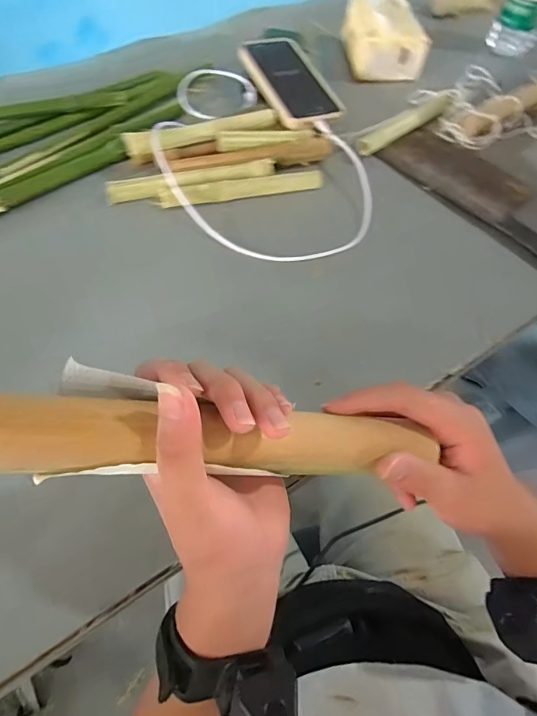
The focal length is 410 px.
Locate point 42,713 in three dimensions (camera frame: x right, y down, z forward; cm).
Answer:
(-47.6, 74.8, 88.1)

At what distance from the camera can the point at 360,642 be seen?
37.8 cm

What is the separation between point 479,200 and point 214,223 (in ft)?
0.98

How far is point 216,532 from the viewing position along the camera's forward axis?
20.1 centimetres

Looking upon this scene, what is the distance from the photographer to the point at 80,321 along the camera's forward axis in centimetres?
44.0

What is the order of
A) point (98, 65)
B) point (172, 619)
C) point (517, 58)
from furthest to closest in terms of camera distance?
point (517, 58) → point (98, 65) → point (172, 619)

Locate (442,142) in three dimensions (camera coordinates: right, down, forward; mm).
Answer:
(222, -276, 527)

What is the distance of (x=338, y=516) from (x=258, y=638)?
36.1 cm

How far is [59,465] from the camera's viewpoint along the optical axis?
182 mm

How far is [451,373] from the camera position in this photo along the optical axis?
370 millimetres

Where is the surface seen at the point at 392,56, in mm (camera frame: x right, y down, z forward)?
(173, -424, 573)

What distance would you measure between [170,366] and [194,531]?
0.08 metres

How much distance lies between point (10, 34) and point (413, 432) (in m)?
1.31

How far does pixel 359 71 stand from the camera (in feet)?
1.97

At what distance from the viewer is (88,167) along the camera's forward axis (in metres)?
0.47

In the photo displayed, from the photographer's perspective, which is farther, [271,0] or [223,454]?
[271,0]

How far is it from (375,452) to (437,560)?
0.34 m

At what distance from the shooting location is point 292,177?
0.47 m

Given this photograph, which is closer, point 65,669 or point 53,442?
point 53,442

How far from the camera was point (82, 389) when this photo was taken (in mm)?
205

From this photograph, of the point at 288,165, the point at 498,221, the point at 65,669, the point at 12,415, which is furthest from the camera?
the point at 65,669

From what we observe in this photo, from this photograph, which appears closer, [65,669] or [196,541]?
[196,541]

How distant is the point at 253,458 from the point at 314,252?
284mm
